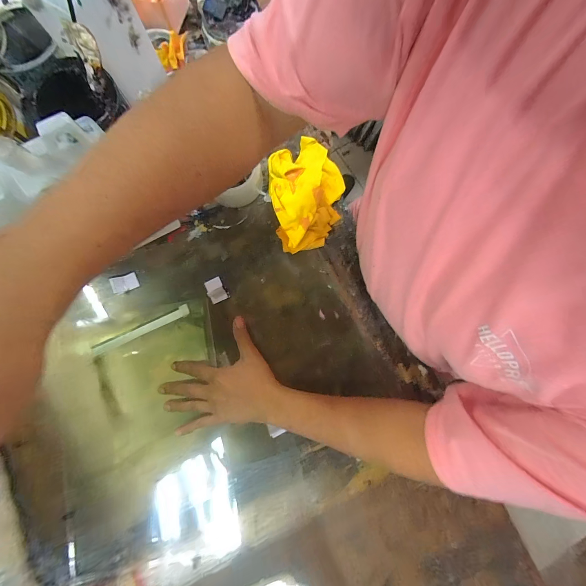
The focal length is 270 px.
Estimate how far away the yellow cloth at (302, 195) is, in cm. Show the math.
Edge pixels: (306, 136), (306, 250)
Real span ~ 19.1 cm
Span in pixels = 250 - 136 = 114 px
Distance = focal length * real span / span in pixels = 270 * 19.1 / 114 = 45.2 cm
